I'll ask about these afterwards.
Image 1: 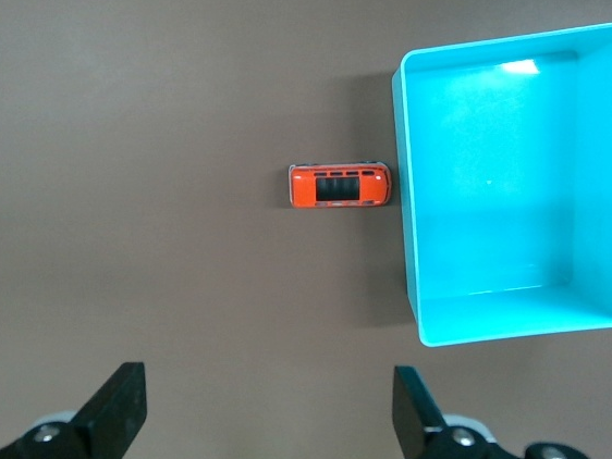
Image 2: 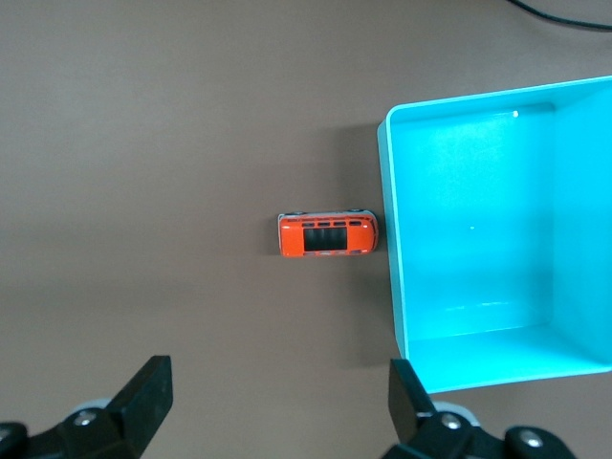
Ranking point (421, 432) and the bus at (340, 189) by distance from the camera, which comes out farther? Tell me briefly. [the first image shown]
The bus at (340, 189) is the farther one.

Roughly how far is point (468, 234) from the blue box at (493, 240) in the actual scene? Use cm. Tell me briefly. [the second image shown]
3.5 cm or so.

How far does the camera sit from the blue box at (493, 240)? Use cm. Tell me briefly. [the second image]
Depth: 48.9 cm.

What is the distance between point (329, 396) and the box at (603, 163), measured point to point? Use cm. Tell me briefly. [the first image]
Somewhere around 46.2 cm.

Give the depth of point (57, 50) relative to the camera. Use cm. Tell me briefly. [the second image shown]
It's 43.2 cm away.

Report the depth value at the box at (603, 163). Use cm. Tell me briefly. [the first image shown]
It's roughly 48.2 cm from the lens.

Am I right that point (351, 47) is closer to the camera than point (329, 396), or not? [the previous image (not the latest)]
yep

